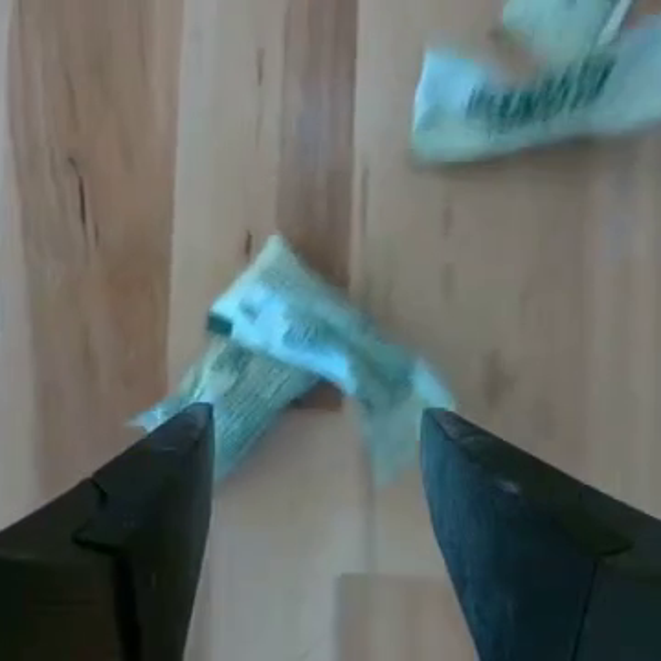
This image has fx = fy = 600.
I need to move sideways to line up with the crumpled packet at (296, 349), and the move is 0.2in left.
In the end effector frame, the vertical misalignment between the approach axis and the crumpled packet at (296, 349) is 0.3in up.
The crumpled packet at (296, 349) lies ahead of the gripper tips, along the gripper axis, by 1.1in.
